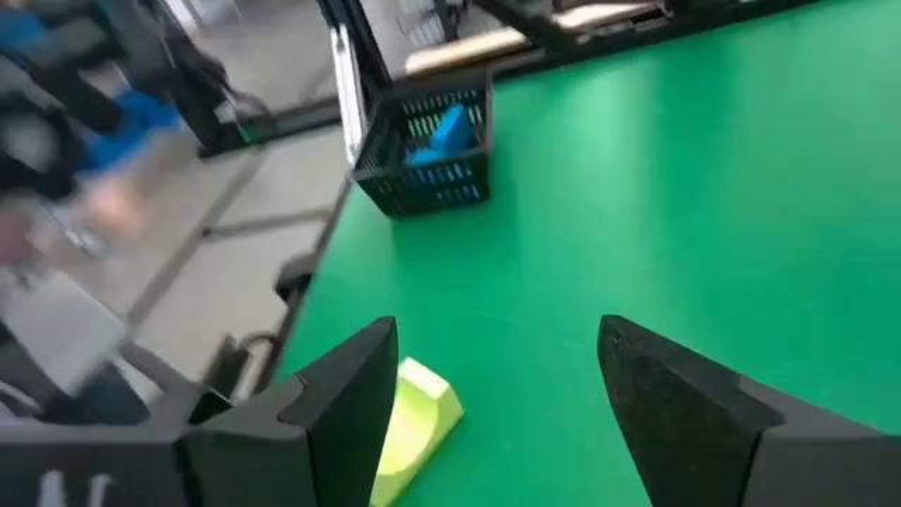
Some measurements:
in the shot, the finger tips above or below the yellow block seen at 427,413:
above
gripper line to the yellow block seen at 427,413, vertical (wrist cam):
down by 9cm
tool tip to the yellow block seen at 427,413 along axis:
8cm
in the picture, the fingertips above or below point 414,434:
above
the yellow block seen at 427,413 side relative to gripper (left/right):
left
